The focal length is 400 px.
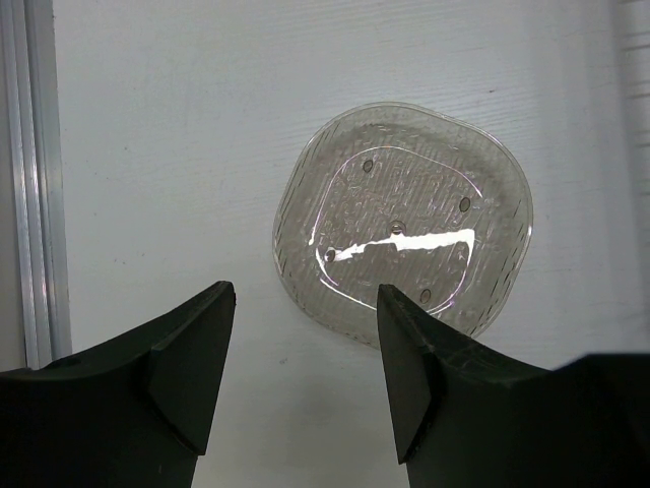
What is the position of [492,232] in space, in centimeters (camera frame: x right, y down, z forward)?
(10.6, -0.9, 24.0)

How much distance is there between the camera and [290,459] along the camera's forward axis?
0.259 metres

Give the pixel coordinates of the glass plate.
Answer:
(401, 234)

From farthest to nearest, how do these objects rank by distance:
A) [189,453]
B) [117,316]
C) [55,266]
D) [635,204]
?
[55,266] → [117,316] → [635,204] → [189,453]

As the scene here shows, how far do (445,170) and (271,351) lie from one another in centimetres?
16.1

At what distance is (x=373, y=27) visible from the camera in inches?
10.32

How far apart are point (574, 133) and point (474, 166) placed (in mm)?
65

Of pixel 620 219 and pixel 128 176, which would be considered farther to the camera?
pixel 128 176

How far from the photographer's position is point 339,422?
25.5cm

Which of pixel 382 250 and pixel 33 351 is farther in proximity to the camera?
pixel 33 351

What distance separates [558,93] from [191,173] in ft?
0.797

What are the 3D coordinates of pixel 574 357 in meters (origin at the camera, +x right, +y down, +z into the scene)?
(0.155, 0.066, 0.238)

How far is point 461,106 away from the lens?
0.253 metres

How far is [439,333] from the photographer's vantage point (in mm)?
94

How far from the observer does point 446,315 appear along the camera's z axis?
9.43 inches

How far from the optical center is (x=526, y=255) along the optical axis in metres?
0.243

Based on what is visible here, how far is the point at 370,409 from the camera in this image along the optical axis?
0.253 metres

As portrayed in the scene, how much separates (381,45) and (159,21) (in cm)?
16.0
